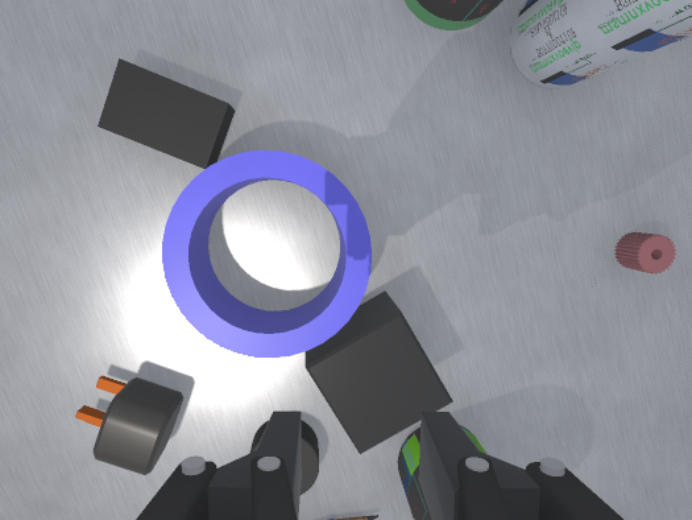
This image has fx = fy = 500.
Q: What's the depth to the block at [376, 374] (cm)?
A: 24.3 cm.
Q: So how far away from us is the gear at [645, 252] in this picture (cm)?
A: 28.0 cm.
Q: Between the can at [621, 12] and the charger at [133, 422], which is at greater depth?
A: The charger.
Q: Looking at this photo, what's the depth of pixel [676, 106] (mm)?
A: 292 mm.
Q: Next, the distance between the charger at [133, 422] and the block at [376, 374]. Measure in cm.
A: 12.7 cm.
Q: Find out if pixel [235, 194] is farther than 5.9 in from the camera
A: Yep.
